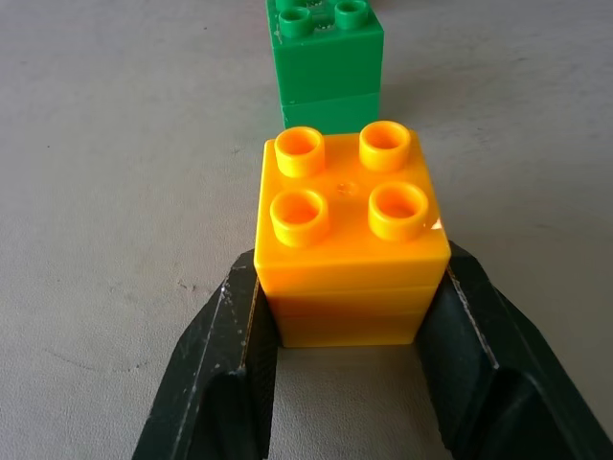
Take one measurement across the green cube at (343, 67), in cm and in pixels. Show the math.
Real size ≈ 3.3 cm
Edges: (275, 67), (381, 67)
Size in the image = 381 - 275 = 106 px
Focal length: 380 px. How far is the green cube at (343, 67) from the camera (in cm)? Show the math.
Distance from the camera = focal length × real size / size in the image = 380 × 3.3 / 106 = 11.8 cm
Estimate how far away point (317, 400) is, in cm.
7.9
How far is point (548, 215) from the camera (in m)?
0.104
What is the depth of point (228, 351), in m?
0.064
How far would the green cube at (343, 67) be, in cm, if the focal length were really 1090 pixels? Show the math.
Distance from the camera = focal length × real size / size in the image = 1090 × 3.3 / 106 = 33.9 cm
